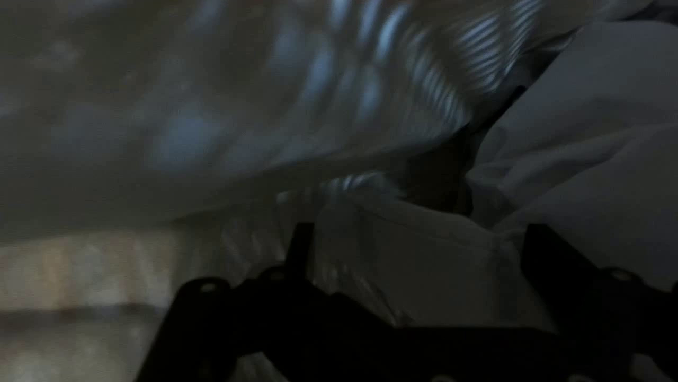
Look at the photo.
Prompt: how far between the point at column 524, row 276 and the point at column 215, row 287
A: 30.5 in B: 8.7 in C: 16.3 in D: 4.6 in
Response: D

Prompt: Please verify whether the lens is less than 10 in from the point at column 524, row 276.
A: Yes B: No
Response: A

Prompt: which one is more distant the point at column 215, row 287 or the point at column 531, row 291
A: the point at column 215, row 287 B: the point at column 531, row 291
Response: B

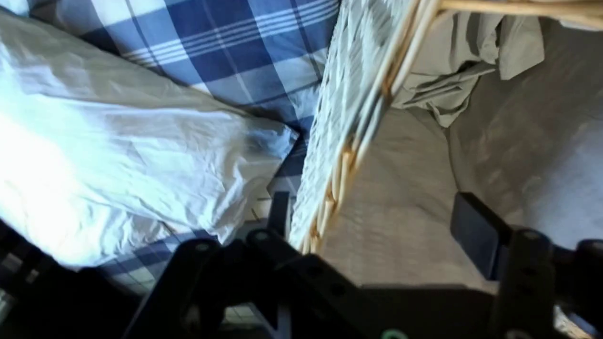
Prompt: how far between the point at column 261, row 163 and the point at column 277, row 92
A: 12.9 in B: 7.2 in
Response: B

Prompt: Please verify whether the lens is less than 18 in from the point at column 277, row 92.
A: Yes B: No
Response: B

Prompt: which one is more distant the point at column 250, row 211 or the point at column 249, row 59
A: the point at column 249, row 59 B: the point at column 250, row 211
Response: B

